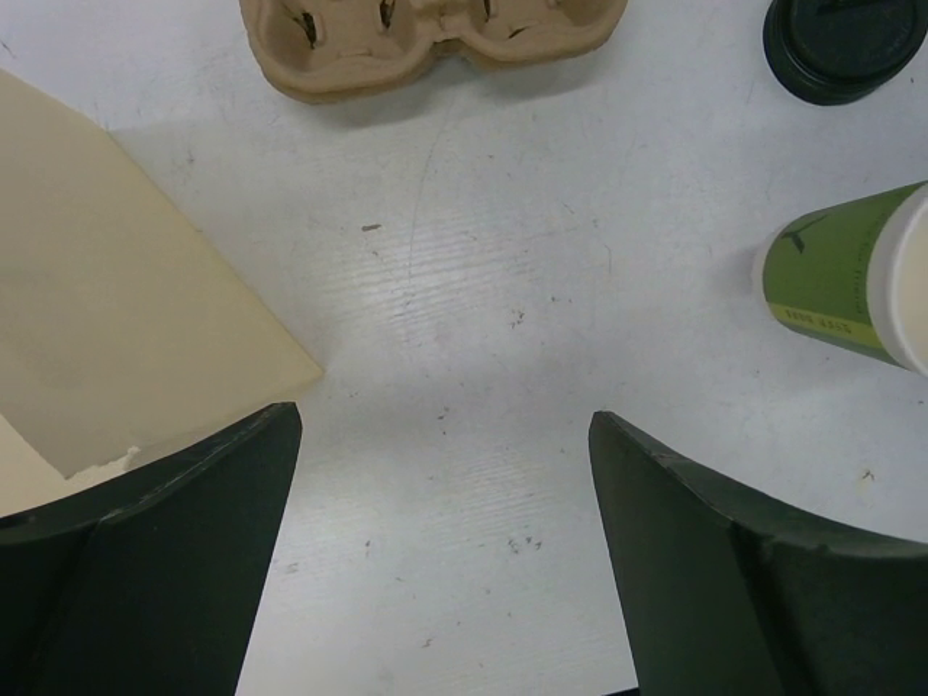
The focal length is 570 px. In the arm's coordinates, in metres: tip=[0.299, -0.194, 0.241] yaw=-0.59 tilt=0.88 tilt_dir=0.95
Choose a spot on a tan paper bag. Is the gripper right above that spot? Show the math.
Tan paper bag: at (139, 348)
Going straight down, the gripper lands at: (442, 379)
Offset right in the picture ≈ -0.096 m
Offset up in the picture ≈ 0.018 m
Picture right, in the arm's axes = (cos(yaw), sin(yaw)) = (cos(-0.59), sin(-0.59)) = (0.831, -0.556)
Picture up, in the arm's axes = (-sin(yaw), cos(yaw)) = (0.556, 0.831)
Move = offset right * picture right + offset up * picture up = -0.096 * (0.831, -0.556) + 0.018 * (0.556, 0.831) = (-0.070, 0.068) m
Target = tip + move = (0.299, -0.194) + (-0.070, 0.068) = (0.229, -0.126) m
Distance to move = sqrt((-0.070)^2 + 0.068^2) = 0.098 m
Lined up (within 0.02 m)? 0.098 >= 0.02, so no
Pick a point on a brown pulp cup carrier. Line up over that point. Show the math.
Brown pulp cup carrier: at (321, 50)
Going straight down, the gripper lands at: (442, 379)
Offset right in the picture ≈ -0.077 m
Offset up in the picture ≈ 0.201 m
Picture right, in the arm's axes = (cos(yaw), sin(yaw)) = (cos(-0.59), sin(-0.59)) = (0.831, -0.556)
Picture up, in the arm's axes = (-sin(yaw), cos(yaw)) = (0.556, 0.831)
Move = offset right * picture right + offset up * picture up = -0.077 * (0.831, -0.556) + 0.201 * (0.556, 0.831) = (0.048, 0.210) m
Target = tip + move = (0.299, -0.194) + (0.048, 0.210) = (0.347, 0.016) m
Distance to move = sqrt(0.048^2 + 0.210^2) = 0.215 m
Already lined up (within 0.02 m)? 0.215 >= 0.02, so no
